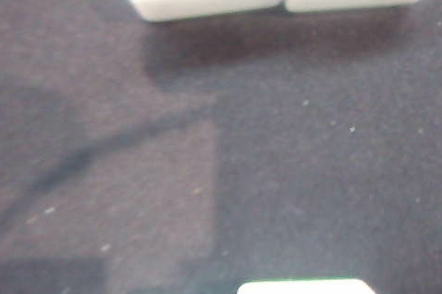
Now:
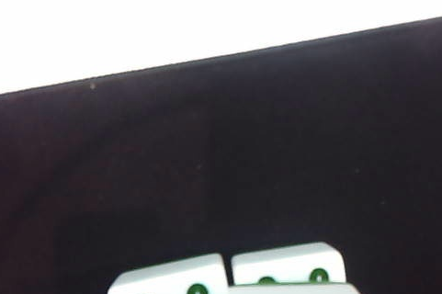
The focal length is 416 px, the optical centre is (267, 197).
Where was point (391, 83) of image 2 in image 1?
out of view
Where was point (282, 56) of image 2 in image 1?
out of view
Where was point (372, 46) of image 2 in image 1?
out of view
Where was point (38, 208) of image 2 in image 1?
out of view
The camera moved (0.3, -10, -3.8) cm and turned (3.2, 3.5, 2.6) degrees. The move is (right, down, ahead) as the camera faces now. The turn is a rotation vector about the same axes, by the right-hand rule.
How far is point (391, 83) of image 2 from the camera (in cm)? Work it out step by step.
In image 1: out of view, so can't triangulate
Depth by eye ≈ 14.5 cm
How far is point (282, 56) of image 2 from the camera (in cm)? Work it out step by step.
In image 1: out of view, so can't triangulate
Depth by eye ≈ 13.9 cm
